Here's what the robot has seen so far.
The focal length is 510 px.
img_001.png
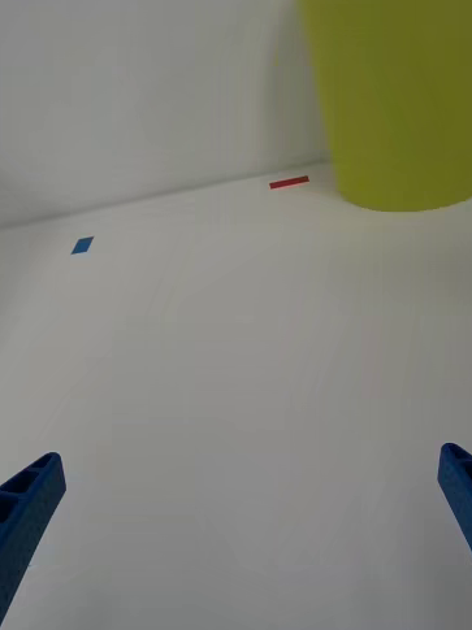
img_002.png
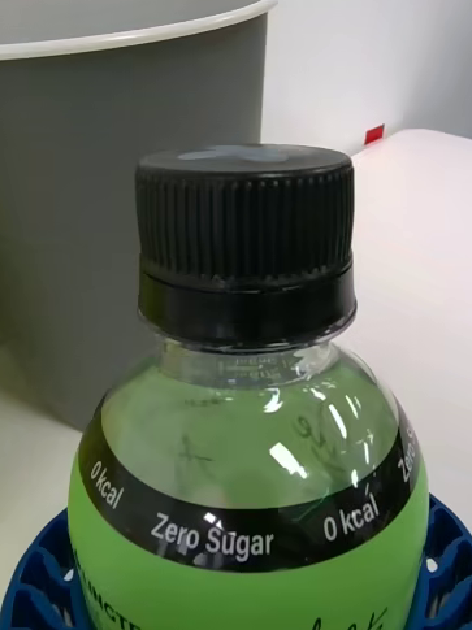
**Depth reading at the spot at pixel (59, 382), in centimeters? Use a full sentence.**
From the viewpoint of this photo, the spot at pixel (59, 382) is 30.4 cm away.

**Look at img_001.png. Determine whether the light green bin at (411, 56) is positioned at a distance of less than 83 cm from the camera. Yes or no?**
yes

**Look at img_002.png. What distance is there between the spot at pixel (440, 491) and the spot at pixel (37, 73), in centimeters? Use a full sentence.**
In the real scene, the spot at pixel (440, 491) and the spot at pixel (37, 73) are separated by 27.9 cm, point to point.

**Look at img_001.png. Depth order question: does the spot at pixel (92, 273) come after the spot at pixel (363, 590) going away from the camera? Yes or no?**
yes

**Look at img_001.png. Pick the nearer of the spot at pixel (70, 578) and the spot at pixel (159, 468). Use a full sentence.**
Between the spot at pixel (70, 578) and the spot at pixel (159, 468), the one more in the foreground is the spot at pixel (70, 578).

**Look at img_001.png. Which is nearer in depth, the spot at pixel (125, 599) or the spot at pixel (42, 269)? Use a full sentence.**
Of the two, the spot at pixel (125, 599) and the spot at pixel (42, 269), the one nearest the camera is the spot at pixel (125, 599).

